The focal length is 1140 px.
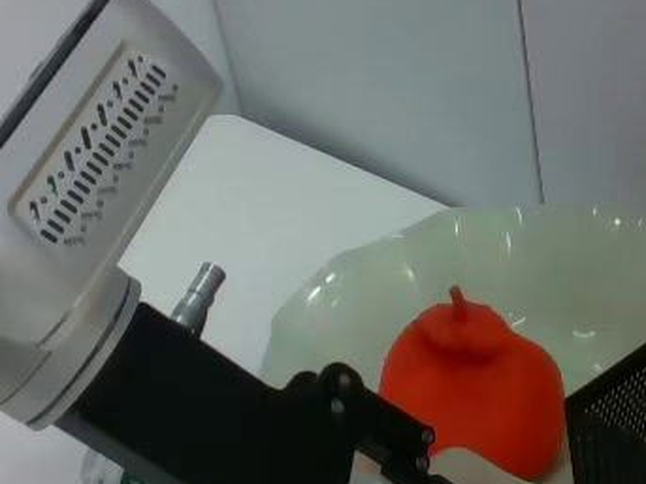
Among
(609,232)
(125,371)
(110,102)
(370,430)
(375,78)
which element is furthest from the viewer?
(375,78)

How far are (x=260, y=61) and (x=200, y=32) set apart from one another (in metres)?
0.073

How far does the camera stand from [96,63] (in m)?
0.320

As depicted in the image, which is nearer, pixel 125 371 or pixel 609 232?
pixel 125 371

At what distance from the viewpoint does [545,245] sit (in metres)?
0.594

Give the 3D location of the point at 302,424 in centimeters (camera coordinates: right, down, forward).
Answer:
(-0.7, 6.1, 38.3)

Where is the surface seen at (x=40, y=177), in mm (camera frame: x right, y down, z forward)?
(-75, -17, 310)

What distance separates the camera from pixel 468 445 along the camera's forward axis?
48.1 cm

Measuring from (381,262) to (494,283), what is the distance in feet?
0.202

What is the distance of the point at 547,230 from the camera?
594 millimetres

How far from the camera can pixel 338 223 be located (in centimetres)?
75.4

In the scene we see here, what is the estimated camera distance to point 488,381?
0.489 m

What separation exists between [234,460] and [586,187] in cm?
31.9

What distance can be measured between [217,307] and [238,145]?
0.241m

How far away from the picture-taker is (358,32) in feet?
2.497

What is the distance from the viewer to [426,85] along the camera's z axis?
0.713 metres

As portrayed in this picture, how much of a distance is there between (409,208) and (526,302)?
17.2 centimetres

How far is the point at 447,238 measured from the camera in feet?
1.993

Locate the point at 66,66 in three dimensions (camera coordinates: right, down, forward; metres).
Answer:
(-0.070, -0.048, 0.317)

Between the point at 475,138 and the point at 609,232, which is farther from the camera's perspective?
the point at 475,138

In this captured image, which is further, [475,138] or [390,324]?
[475,138]

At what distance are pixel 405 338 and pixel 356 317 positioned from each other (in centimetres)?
6.2

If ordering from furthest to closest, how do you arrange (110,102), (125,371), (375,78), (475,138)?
(375,78) > (475,138) > (125,371) > (110,102)
